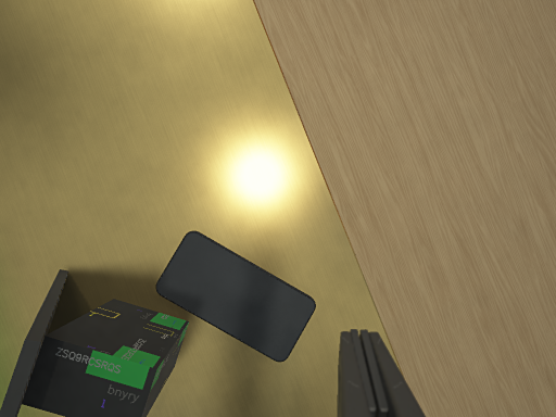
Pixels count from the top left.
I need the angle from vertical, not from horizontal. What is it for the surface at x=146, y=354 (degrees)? 0
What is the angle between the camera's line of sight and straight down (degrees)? 4
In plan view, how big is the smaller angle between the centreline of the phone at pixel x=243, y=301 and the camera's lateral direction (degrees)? 30
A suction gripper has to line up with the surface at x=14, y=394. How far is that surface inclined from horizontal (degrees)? 22
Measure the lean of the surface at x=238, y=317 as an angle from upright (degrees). 90
